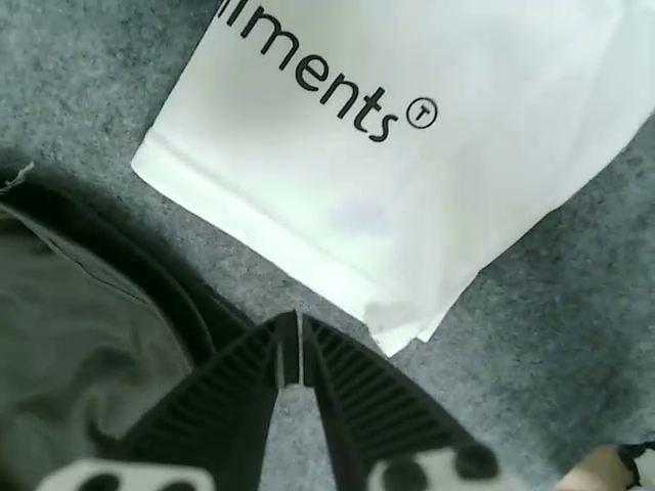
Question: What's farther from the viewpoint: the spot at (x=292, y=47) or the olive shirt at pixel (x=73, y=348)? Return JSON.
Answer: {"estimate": "olive shirt at pixel (x=73, y=348)"}

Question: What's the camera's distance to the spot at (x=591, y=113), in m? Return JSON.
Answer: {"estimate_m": 0.180}

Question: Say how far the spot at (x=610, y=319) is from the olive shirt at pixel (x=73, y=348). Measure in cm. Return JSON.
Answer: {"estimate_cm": 24.6}

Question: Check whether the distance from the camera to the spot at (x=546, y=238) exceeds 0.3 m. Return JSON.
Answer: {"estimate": false}

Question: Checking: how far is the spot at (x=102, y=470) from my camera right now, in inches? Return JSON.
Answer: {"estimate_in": 2.8}

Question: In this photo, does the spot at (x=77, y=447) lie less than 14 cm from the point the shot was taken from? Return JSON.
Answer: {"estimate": false}

